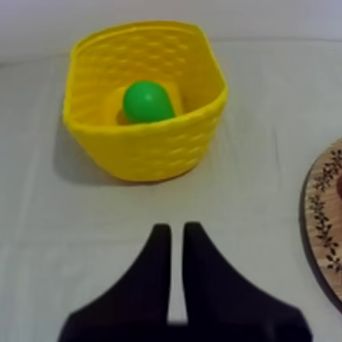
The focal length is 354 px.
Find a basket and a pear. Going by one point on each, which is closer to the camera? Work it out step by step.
Basket: pixel (148, 150), depth ≈ 40.2 cm
Pear: pixel (146, 101), depth ≈ 47.8 cm
Comparison: 40.2 < 47.8
Closer: basket
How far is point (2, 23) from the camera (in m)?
0.627
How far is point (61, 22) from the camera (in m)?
0.641
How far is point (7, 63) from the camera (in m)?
0.702
